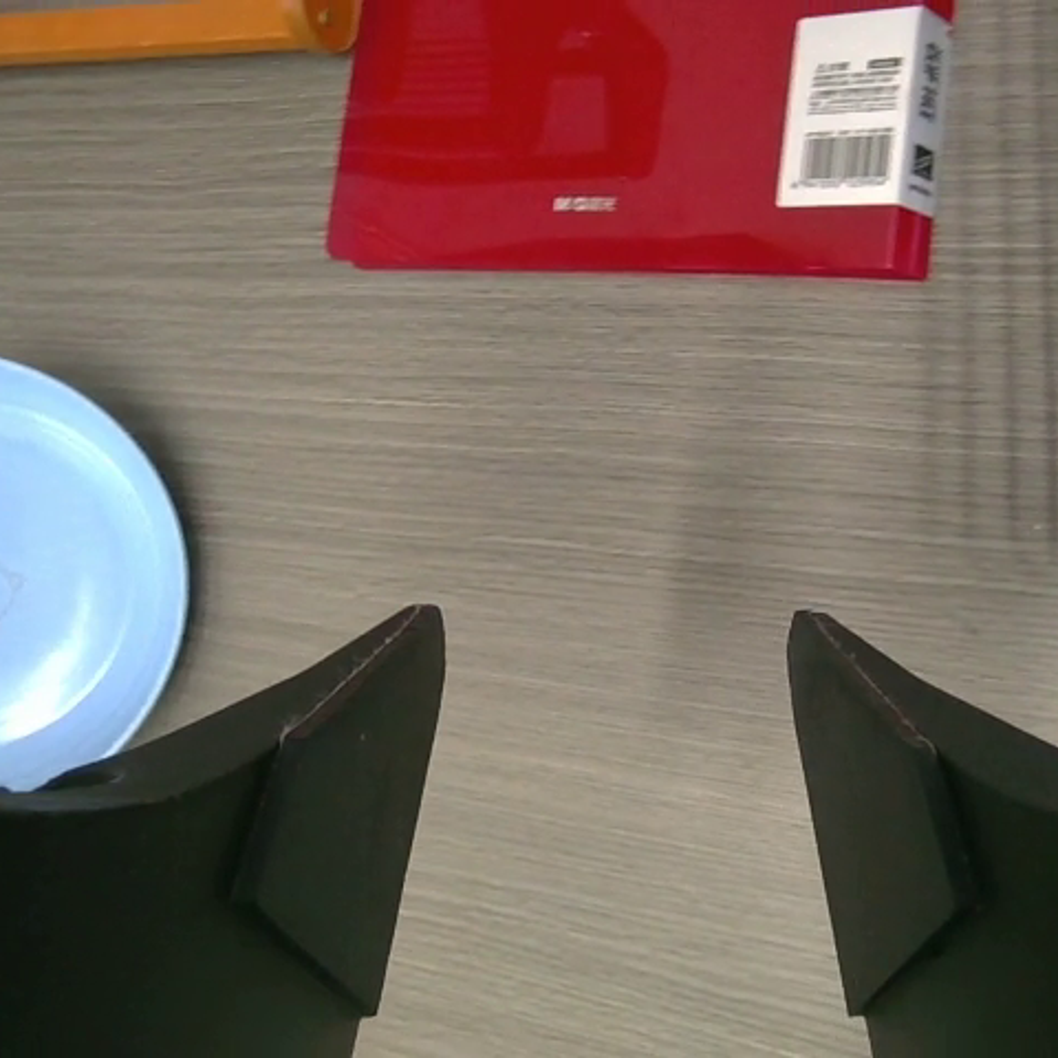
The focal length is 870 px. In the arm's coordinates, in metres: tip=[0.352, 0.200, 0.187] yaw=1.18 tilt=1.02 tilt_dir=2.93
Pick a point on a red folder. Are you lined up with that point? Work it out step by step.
Red folder: pixel (759, 137)
Where the gripper would land if lowered straight down: (750, 632)
Offset right in the image: about 0.009 m
Offset up in the image: about 0.179 m
Image right, in the arm's axes = (cos(yaw), sin(yaw)) = (cos(1.18), sin(1.18)) = (0.381, 0.925)
Image up, in the arm's axes = (-sin(yaw), cos(yaw)) = (-0.925, 0.381)
Move = offset right * image right + offset up * image up = 0.009 * (0.381, 0.925) + 0.179 * (-0.925, 0.381) = (-0.162, 0.077) m
Target = tip + move = (0.352, 0.200) + (-0.162, 0.077) = (0.190, 0.277) m
Length of the move = sqrt((-0.162)^2 + 0.077^2) = 0.179 m
Lined up (within 0.02 m)? 0.179 >= 0.02, so no
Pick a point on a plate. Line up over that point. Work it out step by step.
Plate: pixel (54, 556)
Where the gripper would land if lowered straight down: (750, 632)
Offset right in the image: about -0.303 m
Offset up in the image: about 0.031 m
Image right, in the arm's axes = (cos(yaw), sin(yaw)) = (cos(1.18), sin(1.18)) = (0.381, 0.925)
Image up, in the arm's axes = (-sin(yaw), cos(yaw)) = (-0.925, 0.381)
Move = offset right * image right + offset up * image up = -0.303 * (0.381, 0.925) + 0.031 * (-0.925, 0.381) = (-0.144, -0.268) m
Target = tip + move = (0.352, 0.200) + (-0.144, -0.268) = (0.208, -0.068) m
Length of the move = sqrt((-0.144)^2 + (-0.268)^2) = 0.304 m
Lined up to begin with (within 0.02 m)? 0.304 >= 0.02, so no
